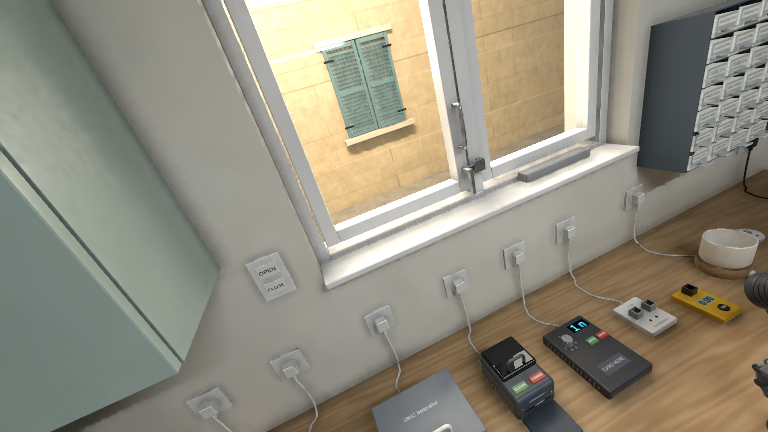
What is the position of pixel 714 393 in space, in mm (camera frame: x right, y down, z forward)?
(760, 408, 649)

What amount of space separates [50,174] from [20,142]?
0.037 metres

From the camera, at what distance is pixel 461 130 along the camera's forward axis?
0.788 m

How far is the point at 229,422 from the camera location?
0.802 metres

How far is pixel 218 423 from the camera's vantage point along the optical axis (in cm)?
79.1

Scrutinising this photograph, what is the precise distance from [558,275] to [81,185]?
1297 millimetres

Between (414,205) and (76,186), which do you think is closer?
(76,186)

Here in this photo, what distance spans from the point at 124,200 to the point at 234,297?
35.0cm

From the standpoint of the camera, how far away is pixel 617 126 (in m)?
0.976

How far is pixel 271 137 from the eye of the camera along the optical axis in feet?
2.190

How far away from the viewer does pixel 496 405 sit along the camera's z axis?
74.8 cm

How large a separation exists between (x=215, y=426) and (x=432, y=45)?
47.15 inches

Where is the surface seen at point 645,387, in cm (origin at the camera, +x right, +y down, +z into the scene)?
(64.4, 42.2, 69.5)

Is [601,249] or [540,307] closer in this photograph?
[540,307]

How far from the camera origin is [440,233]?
787mm

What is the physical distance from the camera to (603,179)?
0.987m

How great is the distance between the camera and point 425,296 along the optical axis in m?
0.891

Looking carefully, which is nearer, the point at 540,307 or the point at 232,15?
the point at 232,15

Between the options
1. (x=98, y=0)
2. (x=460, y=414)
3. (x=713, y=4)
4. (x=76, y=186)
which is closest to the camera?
(x=76, y=186)

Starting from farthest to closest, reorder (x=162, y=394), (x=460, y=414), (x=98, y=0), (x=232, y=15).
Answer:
(x=162, y=394), (x=460, y=414), (x=232, y=15), (x=98, y=0)

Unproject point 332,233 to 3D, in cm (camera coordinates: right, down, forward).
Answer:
(-14.6, 4.9, 79.8)

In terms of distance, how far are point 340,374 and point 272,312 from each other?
32.1 centimetres

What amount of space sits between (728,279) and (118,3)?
1666 mm
